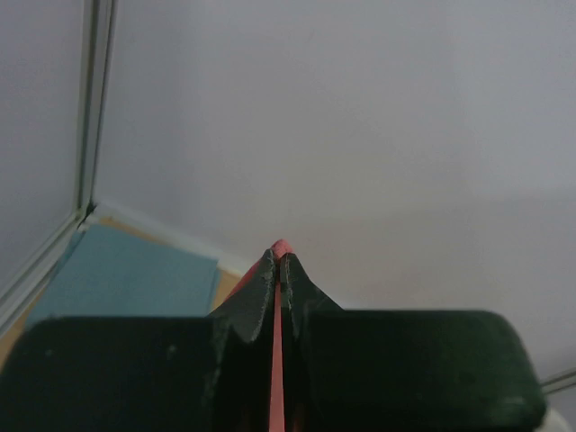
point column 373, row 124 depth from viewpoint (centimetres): 53.7
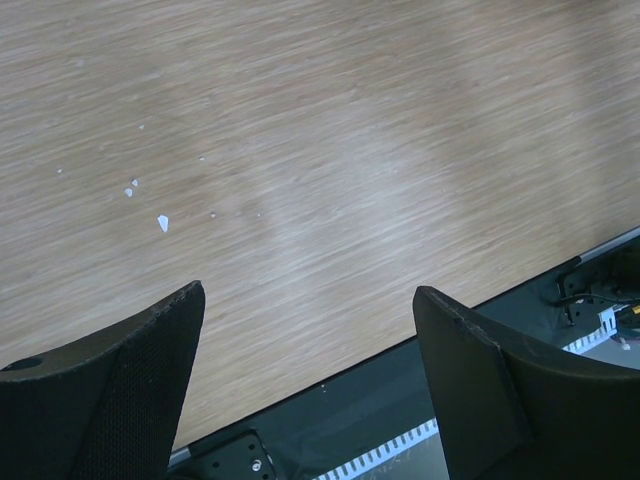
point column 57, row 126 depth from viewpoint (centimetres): 34.3
